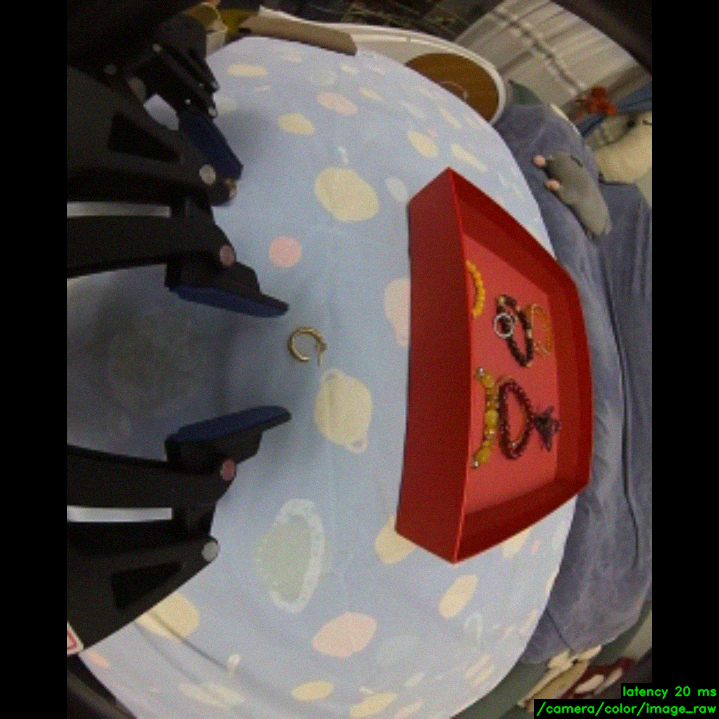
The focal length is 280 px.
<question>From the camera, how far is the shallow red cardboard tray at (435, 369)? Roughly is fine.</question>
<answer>14 centimetres, roughly.</answer>
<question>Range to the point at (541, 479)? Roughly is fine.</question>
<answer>The point at (541, 479) sits about 22 centimetres away.</answer>
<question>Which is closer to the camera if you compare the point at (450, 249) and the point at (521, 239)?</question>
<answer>The point at (450, 249) is the nearer one.</answer>
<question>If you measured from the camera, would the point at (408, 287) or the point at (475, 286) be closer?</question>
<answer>The point at (408, 287) sits closer.</answer>
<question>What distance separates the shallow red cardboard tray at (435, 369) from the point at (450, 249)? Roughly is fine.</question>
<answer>7 centimetres</answer>
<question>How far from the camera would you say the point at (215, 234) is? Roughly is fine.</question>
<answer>The camera is 7 centimetres from the point at (215, 234).</answer>
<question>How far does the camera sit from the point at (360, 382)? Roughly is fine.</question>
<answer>Approximately 15 centimetres.</answer>
